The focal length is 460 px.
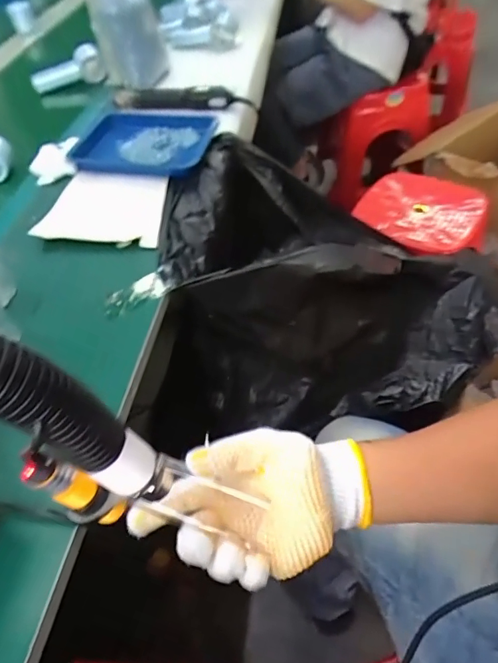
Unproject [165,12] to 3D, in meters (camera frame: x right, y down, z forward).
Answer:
(-0.219, -0.839, 1.203)

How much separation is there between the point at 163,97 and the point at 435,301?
599 mm

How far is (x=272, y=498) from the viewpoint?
34.6cm

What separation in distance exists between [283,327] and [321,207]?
0.265m

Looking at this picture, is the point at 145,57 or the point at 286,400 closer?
the point at 286,400

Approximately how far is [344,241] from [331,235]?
2.9 cm

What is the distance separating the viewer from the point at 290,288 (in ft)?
2.027

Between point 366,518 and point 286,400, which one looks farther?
point 286,400

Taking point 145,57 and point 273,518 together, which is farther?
point 145,57

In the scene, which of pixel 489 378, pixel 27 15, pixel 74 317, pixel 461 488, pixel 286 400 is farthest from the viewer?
pixel 27 15

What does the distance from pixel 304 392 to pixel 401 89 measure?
1.206m

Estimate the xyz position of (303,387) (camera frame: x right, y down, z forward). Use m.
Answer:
(0.089, 0.092, 0.750)

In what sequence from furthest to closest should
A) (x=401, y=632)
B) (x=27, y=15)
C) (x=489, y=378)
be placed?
(x=27, y=15), (x=489, y=378), (x=401, y=632)

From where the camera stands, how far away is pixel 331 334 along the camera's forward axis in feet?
2.288

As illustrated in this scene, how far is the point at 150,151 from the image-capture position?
755 millimetres

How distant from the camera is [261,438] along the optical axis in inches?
14.10

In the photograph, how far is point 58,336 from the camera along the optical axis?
60.2 centimetres

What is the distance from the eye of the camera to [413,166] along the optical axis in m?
1.408

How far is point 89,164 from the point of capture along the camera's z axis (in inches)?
28.01

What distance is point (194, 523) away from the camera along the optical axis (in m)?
0.335

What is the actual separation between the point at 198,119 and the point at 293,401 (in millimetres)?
507

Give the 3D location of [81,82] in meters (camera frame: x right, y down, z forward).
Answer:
(-0.367, -0.545, 1.000)

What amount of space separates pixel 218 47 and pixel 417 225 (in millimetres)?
638
